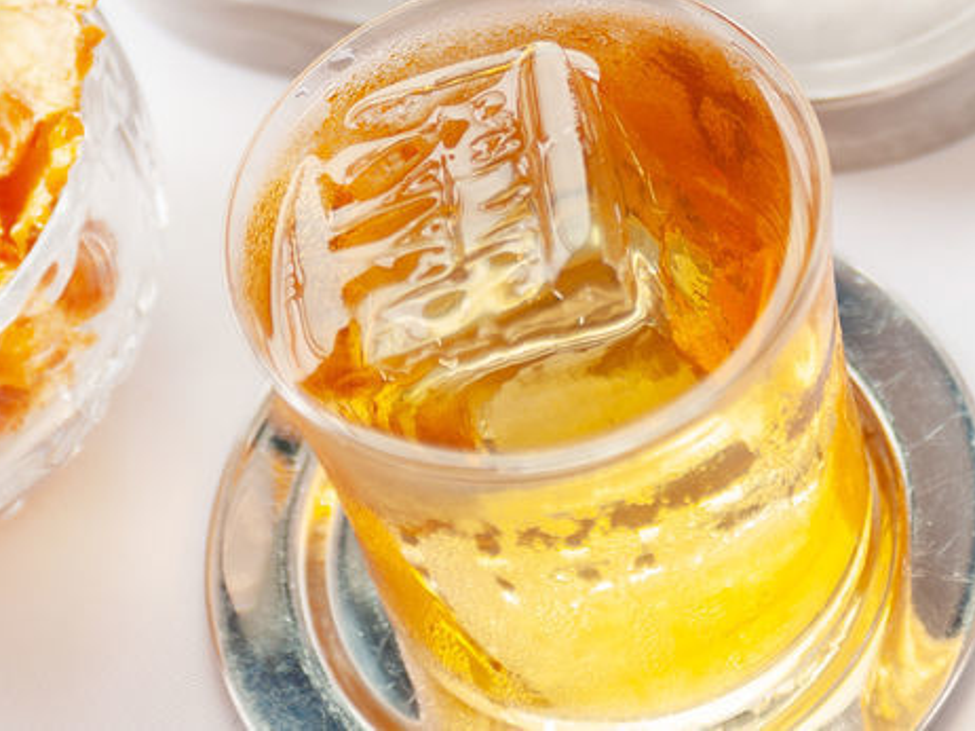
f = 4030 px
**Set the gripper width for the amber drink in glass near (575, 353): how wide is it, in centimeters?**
It measures about 7.4 cm.

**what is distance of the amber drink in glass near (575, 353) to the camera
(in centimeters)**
It's roughly 55.3 cm from the lens.

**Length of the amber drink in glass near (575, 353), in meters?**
Best guess, 0.105 m.

